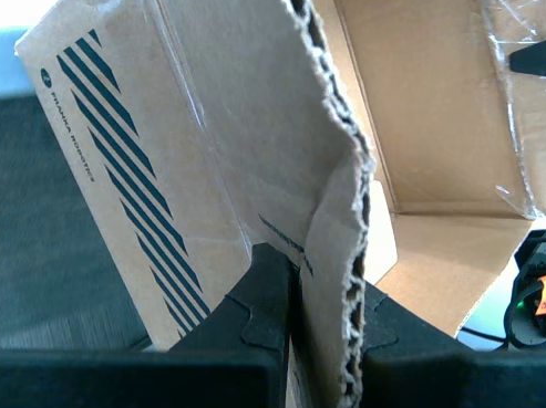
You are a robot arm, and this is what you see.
**Question:** From where the camera sits, does pixel 496,117 lie nearer than pixel 209,379?
**Answer:** No.

**Question:** Estimate the distance from the camera to pixel 131,75.
**Answer:** Pixel 131,75 sits about 12.8 cm away.

**Question:** Can you tell me whether pixel 55,259 or pixel 378,59 is closer to the camera?
**Answer:** Going with pixel 55,259.

**Question:** How far from the camera would you say pixel 101,31 is?
**Answer:** 12.8 cm or so.

**Question:** Along the viewing direction, how far away is pixel 464,236?
**Answer:** Pixel 464,236 sits about 31.8 cm away.

